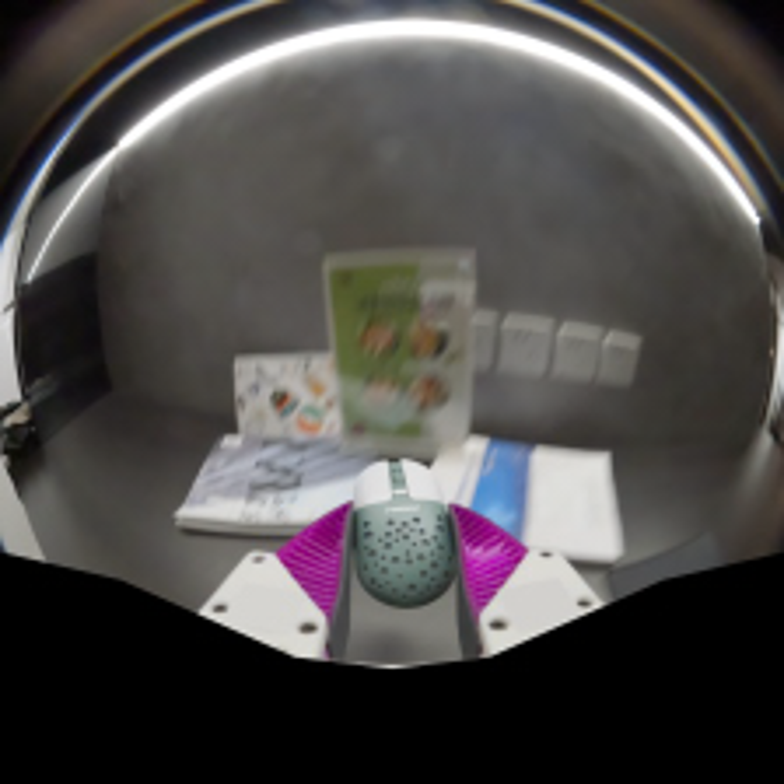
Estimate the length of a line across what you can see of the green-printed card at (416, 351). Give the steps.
Actual span: about 20.4 cm
Edges: (334, 351), (470, 351)
Apparent span = 470 - 334 = 136 px
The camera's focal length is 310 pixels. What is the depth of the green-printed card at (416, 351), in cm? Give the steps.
Distance = focal length * actual span / apparent span = 310 * 20.4 / 136 = 46.5 cm
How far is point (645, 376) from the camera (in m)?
0.458
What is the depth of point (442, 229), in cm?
43.8
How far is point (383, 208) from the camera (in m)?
0.437
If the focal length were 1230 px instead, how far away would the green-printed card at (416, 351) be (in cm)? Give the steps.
Distance = focal length * actual span / apparent span = 1230 * 20.4 / 136 = 184.5 cm
